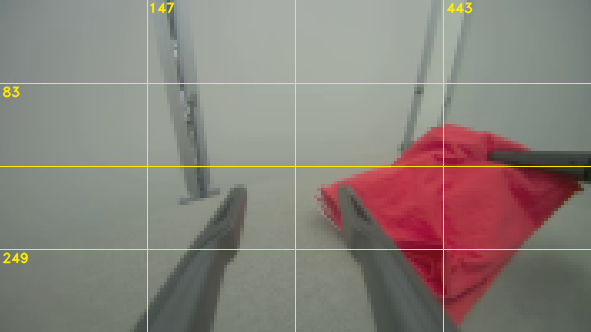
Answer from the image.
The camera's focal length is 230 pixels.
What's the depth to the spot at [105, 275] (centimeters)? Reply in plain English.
Approximately 20.5 cm.
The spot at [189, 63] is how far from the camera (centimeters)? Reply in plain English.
Around 53.2 cm.
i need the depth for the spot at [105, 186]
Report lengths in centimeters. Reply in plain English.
About 51.1 cm from the camera.
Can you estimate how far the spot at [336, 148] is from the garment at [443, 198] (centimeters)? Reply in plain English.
Looks like 68.9 cm.
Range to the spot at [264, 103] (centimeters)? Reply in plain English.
Depth: 67.2 cm.
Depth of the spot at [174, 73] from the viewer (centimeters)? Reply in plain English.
Its depth is about 52.1 cm.
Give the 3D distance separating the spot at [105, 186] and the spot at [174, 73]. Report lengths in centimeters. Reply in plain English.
Close to 31.0 cm.
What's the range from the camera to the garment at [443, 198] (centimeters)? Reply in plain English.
About 23.2 cm.
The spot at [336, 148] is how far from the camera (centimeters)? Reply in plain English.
Depth: 90.7 cm.
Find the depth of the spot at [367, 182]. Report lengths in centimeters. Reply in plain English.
Depth: 25.6 cm.
